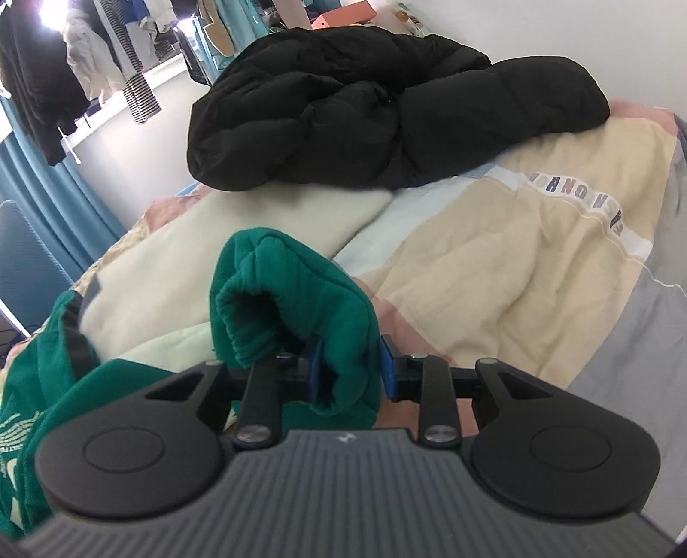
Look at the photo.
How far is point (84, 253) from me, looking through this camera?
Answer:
146.6 cm
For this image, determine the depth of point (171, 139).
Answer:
173.6 cm
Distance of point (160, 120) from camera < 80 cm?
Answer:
no
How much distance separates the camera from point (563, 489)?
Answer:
3.6 cm
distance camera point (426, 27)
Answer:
142.2 cm
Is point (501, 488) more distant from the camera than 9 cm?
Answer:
no
